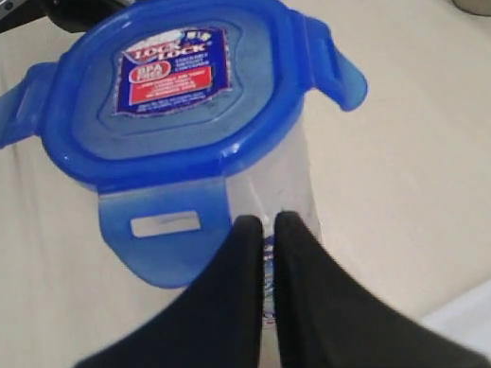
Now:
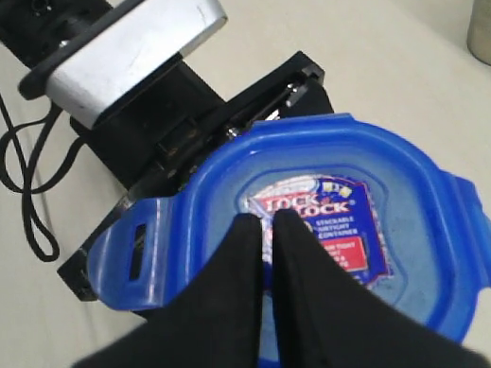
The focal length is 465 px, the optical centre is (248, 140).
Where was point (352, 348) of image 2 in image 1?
on the gripper
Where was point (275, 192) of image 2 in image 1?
[145, 45]
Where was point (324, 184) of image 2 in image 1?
[189, 34]
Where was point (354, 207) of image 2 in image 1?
[210, 46]
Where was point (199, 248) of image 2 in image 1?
[74, 93]
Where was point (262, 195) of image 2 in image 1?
[133, 48]
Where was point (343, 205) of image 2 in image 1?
[201, 46]
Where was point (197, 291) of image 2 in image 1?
on the gripper
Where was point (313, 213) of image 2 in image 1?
[174, 55]
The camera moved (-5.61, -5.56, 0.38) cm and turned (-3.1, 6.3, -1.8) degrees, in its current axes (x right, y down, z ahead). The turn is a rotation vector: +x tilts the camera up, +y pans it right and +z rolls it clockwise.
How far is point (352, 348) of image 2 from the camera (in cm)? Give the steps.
Match in image 1: it moves with the camera, so can't triangulate
Depth by eye ~ 5.8 cm
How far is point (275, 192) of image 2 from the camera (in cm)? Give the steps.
Match in image 1: (145, 45)
Lens distortion: small
Corrected for the turn = (145, 45) rotated by (3.1, -6.3, 1.8) degrees = (92, 11)
Parallax in x = 92 - 275 = -183 px
Pixels from centre = 92 - 248 = -156 px
Depth = (focal length * move right - pixels from centre * move ahead) / parallax = (465 * (-5.61) - (-156) * 0.38) / (-183) = (-2608.65 - (-59.28)) / (-183) = -2549.37 / (-183) = 13.9 cm
